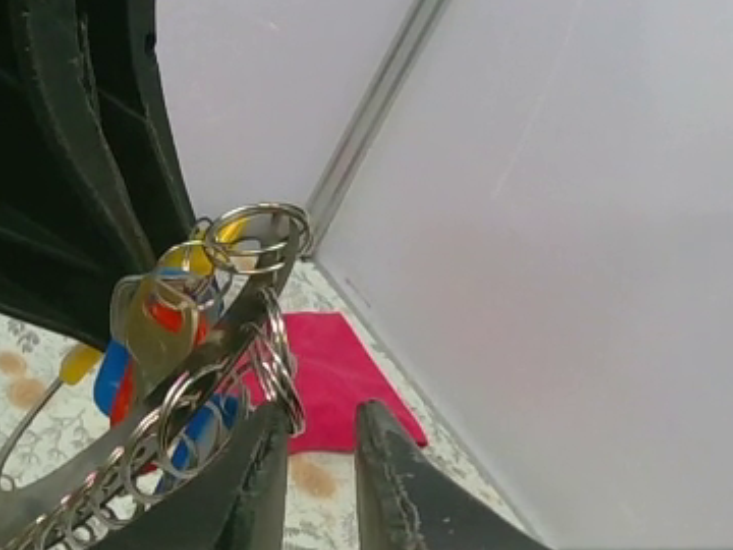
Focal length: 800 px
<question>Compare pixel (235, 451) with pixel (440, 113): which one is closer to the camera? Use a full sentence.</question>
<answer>Of pixel (235, 451) and pixel (440, 113), nearest the camera position is pixel (235, 451).</answer>
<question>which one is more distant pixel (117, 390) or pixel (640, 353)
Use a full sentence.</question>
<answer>Of pixel (117, 390) and pixel (640, 353), the one farther from the camera is pixel (640, 353).</answer>
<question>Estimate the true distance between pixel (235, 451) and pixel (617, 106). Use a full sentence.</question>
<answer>Pixel (617, 106) lies at a distance from pixel (235, 451) of about 31.4 inches.</answer>
